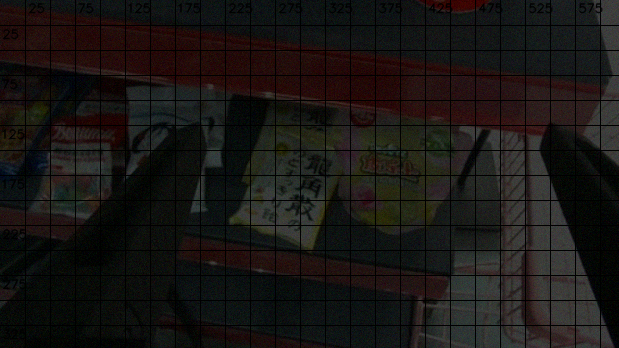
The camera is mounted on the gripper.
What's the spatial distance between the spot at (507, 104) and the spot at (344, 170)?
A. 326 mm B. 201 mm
A.
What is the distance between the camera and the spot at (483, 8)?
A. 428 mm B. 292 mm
B.
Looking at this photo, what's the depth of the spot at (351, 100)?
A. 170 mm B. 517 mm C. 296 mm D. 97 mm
C.
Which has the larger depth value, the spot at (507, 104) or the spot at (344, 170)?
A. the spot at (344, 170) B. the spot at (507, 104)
A.
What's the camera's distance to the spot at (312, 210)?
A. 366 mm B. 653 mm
B.
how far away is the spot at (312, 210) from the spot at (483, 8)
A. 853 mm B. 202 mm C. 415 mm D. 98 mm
C.
